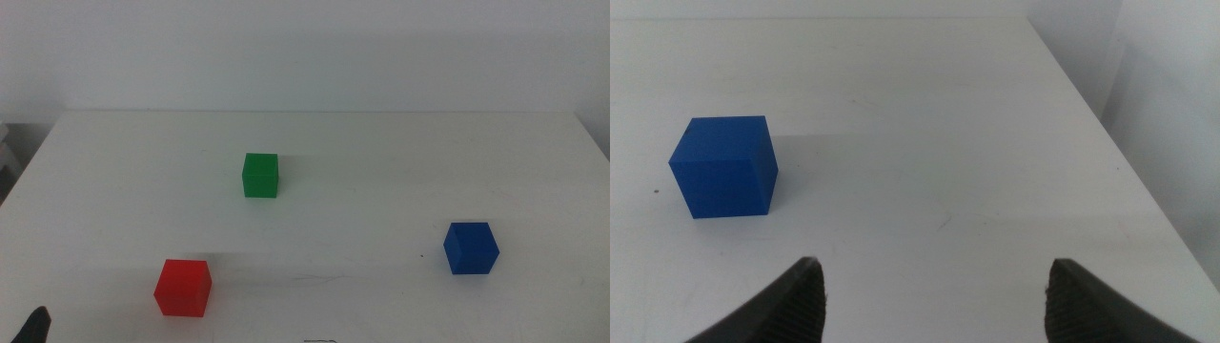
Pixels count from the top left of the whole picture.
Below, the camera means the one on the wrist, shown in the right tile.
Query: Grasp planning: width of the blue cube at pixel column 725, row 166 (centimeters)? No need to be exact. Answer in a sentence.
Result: The span of the blue cube at pixel column 725, row 166 from edge to edge is 7 centimeters.
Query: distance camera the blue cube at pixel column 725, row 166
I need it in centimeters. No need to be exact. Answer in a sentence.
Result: The blue cube at pixel column 725, row 166 is at a depth of 28 centimeters.
